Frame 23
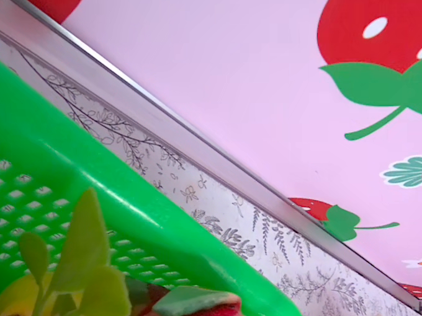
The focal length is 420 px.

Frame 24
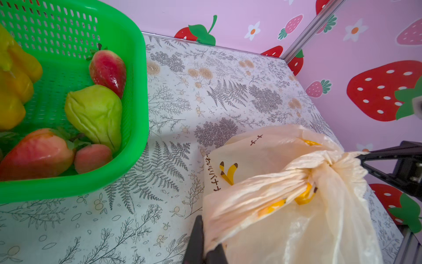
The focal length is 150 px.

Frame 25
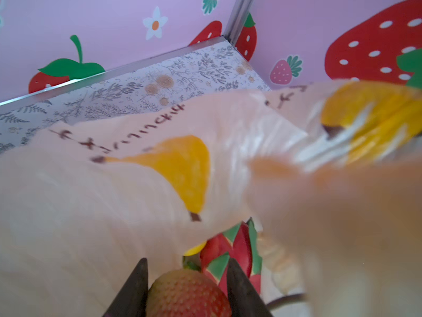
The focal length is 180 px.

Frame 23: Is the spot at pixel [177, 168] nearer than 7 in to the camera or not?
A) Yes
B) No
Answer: B
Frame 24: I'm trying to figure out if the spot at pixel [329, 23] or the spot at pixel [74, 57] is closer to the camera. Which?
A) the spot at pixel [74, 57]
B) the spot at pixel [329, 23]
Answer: A
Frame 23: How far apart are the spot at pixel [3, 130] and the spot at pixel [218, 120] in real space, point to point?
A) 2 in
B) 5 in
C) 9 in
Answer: C
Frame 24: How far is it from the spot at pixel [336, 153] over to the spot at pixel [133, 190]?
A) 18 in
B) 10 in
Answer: B
